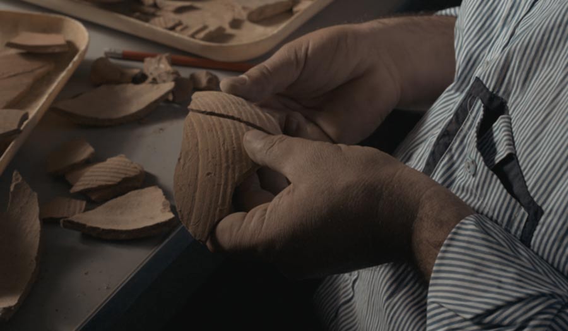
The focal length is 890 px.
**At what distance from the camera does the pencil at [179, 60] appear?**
90.8 centimeters.

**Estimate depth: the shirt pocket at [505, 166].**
62.6 centimeters.

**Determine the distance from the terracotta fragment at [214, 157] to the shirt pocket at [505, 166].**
21.0 centimeters.

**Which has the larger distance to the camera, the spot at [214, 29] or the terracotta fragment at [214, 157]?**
The spot at [214, 29].

